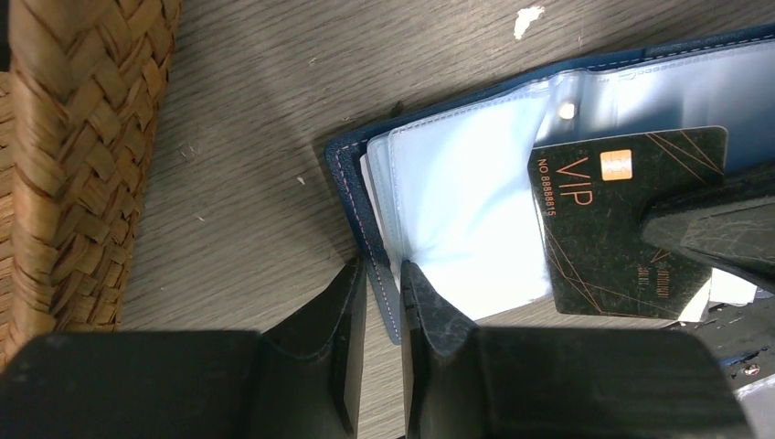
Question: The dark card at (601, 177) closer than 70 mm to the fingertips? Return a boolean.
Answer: False

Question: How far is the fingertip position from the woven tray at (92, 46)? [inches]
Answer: ~4.4 in

